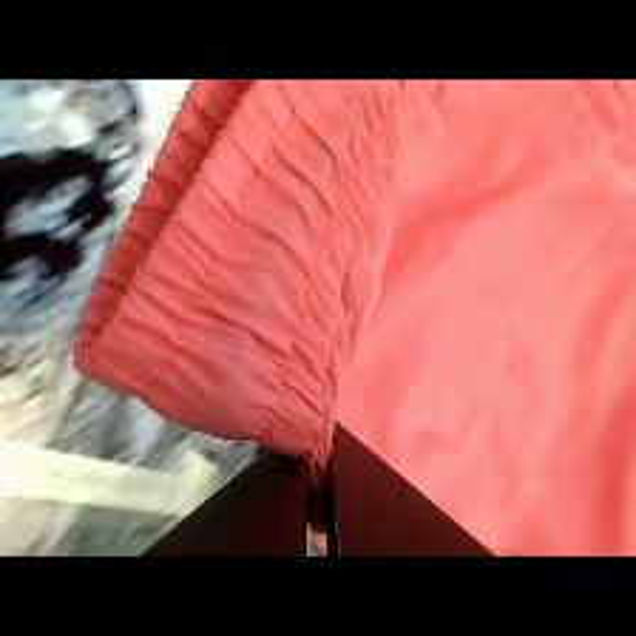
Tell me how far into the scene the point at [52, 413] sits, measured from the camera. Report lengths in cm. Round it.
16
How far off is the point at [46, 231] from whoever took this picture (cm)? Round it.
15
Report the depth difference of the point at [171, 503] with respect to the point at [66, 455]. Report lengths in cm. Round it.
3
What is the distance between the point at [66, 455] and the point at [46, 231], measured point to point (cm)? Round it.
6
What's the camera depth reading for the point at [75, 214] (cm)? Round it.
15
What's the camera's distance to the point at [61, 234] (cm)? Round it.
15
Please report the distance between the lens and the point at [18, 538]. Report lengths in cm. Round it.
16
For the log: distance between the point at [52, 413] and the point at [61, 234] (cm)? Round it.
4
